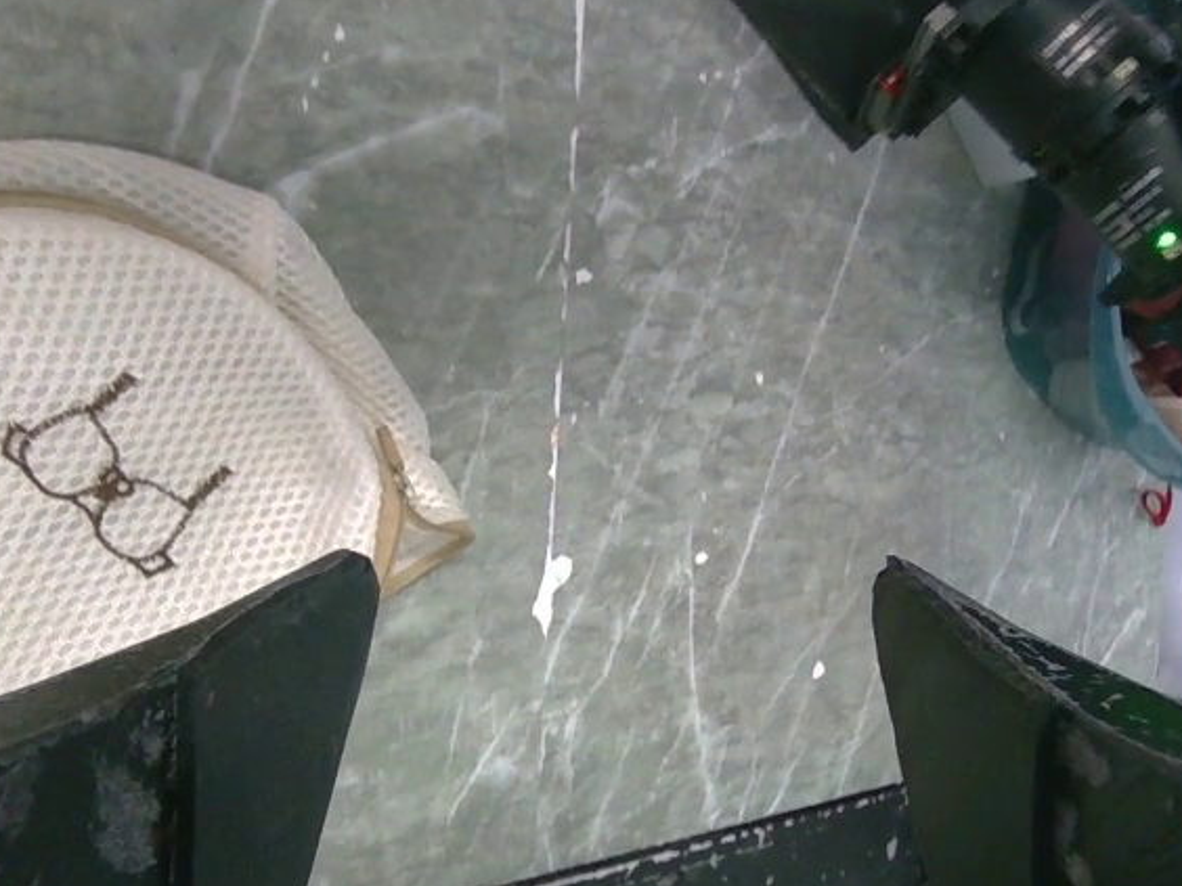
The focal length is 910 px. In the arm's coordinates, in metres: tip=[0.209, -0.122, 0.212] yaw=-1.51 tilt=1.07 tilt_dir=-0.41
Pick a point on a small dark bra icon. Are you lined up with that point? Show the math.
Small dark bra icon: at (63, 453)
Spot straight below the gripper: (293, 522)
Gap right in the image ≈ -0.061 m
Gap up in the image ≈ 0.021 m
Image right, in the arm's axes = (cos(yaw), sin(yaw)) = (cos(-1.51), sin(-1.51)) = (0.061, -0.998)
Image up, in the arm's axes = (-sin(yaw), cos(yaw)) = (0.998, 0.061)
Move = gap right × image right + gap up × image up = -0.061 × (0.061, -0.998) + 0.021 × (0.998, 0.061) = (0.017, 0.062) m
New position = tip + move = (0.209, -0.122) + (0.017, 0.062) = (0.226, -0.060) m
Length of the move = √(0.017² + 0.062²) = 0.064 m
Lined up (within 0.02 m)? 0.064 ≥ 0.02, so no
